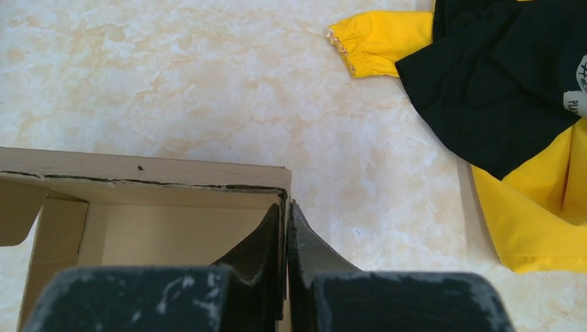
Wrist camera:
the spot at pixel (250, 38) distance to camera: 16.1 in
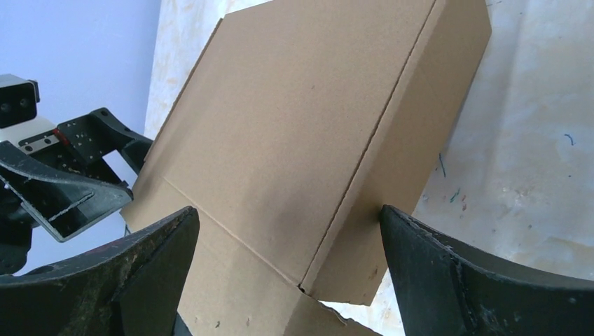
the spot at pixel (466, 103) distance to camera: 7.6 in
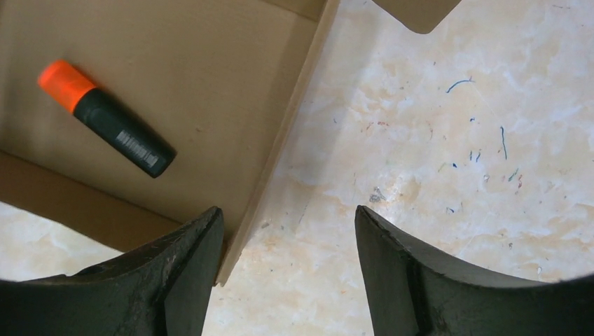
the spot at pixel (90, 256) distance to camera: 9.6 in
